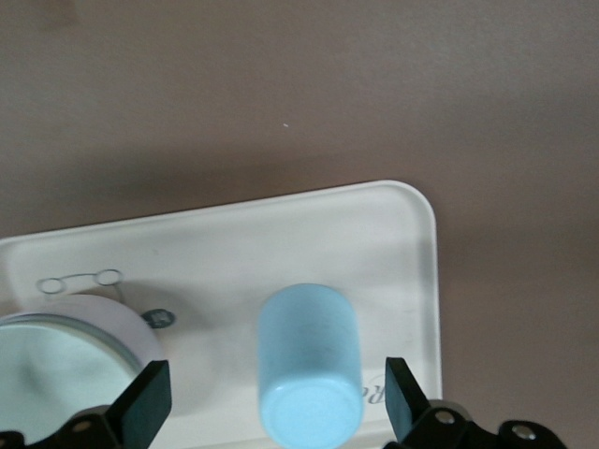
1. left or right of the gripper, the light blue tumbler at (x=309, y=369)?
right
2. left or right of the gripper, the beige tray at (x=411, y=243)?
right
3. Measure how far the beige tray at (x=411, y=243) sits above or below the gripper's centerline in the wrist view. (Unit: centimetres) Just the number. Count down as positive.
-4.4
